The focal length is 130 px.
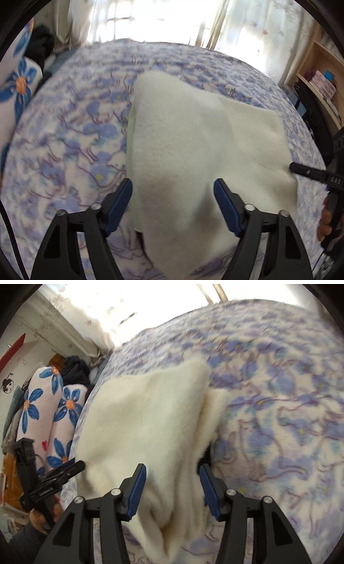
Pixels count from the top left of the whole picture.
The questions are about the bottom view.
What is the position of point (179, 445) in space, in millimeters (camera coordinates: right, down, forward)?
(8, 16, 151)

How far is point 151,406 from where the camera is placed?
20.5 centimetres

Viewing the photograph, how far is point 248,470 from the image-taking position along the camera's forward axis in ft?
0.573

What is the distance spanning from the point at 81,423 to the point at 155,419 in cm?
59.5

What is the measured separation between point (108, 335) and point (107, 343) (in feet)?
0.254

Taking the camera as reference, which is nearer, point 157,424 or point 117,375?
point 157,424

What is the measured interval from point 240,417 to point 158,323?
1.036 metres

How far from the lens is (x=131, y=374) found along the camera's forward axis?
47.9 cm

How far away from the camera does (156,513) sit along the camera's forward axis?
0.137 m

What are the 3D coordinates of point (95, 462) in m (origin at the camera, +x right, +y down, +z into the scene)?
(-0.145, 0.056, 0.213)

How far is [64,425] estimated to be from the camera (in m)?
0.542

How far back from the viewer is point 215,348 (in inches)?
11.79

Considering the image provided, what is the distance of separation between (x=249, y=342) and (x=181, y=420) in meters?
0.310

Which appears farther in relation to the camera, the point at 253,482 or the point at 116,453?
the point at 116,453

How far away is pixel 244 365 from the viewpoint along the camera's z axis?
0.244 metres

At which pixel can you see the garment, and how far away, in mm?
(146, 417), 203 mm

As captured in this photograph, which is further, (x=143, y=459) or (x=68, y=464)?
(x=68, y=464)

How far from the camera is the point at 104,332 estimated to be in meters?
0.750
